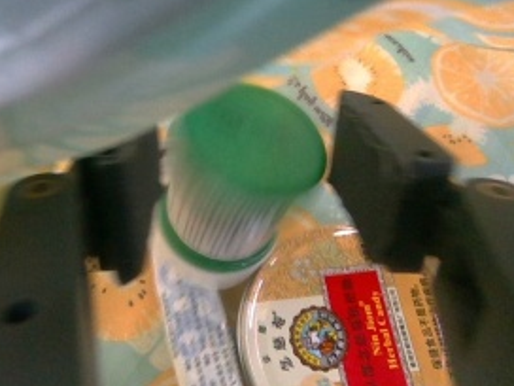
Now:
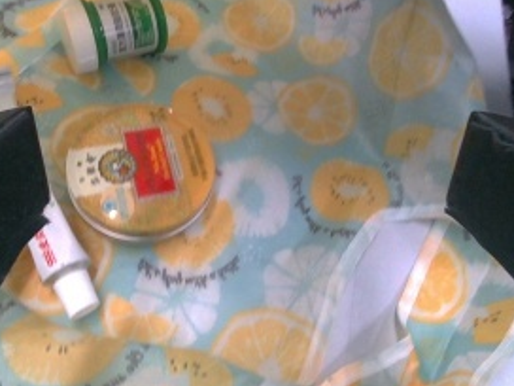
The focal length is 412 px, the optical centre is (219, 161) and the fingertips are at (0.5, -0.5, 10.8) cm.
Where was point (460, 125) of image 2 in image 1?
out of view
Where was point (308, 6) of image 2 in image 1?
out of view
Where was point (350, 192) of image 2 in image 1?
out of view
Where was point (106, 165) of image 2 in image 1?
[302, 335]
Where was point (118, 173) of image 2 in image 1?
[319, 351]
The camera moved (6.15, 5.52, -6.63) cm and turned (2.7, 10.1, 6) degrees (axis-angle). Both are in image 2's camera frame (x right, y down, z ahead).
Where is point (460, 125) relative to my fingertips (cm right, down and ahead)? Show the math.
Same point in image 1: out of view, so can't triangulate
Depth ≈ 21.0 cm
Right of the camera = (x - centre x) · depth / focal length = (460 - 219) · 21.0 / 412 = 12.3 cm
Down from the camera = (y - centre y) · depth / focal length = (125 - 161) · 21.0 / 412 = -1.8 cm
From the fingertips = (right, down, depth) - fingertips = (12.3, -1.8, 21.0) - (0.5, -0.5, 10.8) = (11.8, -1.3, 10.2) cm
Between the fingers? no
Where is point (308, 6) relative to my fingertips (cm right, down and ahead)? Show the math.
Same point in image 1: out of view, so can't triangulate
Depth ≈ 27.2 cm
Right of the camera = (x - centre x) · depth / focal length = (308 - 219) · 27.2 / 412 = 5.9 cm
Down from the camera = (y - centre y) · depth / focal length = (6 - 161) · 27.2 / 412 = -10.2 cm
From the fingertips = (right, down, depth) - fingertips = (5.9, -10.2, 27.2) - (0.5, -0.5, 10.8) = (5.4, -9.7, 16.4) cm
Between the fingers? no
